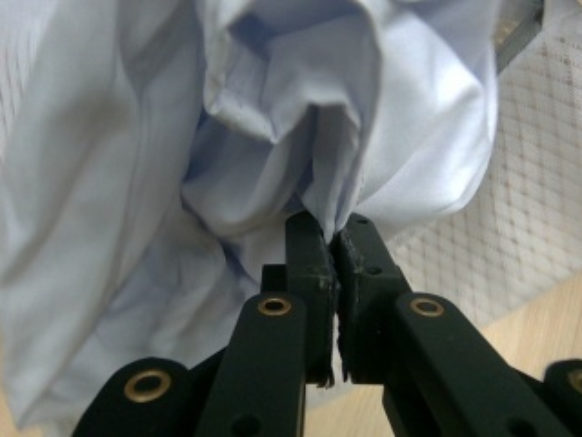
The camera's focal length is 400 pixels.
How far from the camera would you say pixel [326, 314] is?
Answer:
7.7 centimetres
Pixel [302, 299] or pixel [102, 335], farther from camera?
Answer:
Pixel [102, 335]
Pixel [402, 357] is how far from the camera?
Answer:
6.7 centimetres
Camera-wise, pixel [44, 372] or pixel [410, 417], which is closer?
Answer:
Pixel [410, 417]
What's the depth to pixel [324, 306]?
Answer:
7.7 centimetres
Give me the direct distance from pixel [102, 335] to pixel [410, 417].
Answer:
12.0 centimetres
